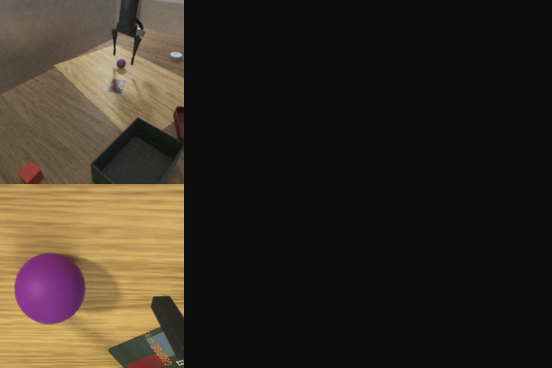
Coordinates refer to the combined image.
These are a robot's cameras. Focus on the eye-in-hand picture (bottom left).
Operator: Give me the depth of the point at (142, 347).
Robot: 20.4 centimeters from the camera.
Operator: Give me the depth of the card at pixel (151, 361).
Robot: 21.7 centimeters from the camera.
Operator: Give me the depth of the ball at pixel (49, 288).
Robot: 11.2 centimeters from the camera.
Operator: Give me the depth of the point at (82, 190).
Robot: 12.2 centimeters from the camera.
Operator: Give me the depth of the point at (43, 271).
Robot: 11.4 centimeters from the camera.
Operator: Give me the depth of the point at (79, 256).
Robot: 14.6 centimeters from the camera.
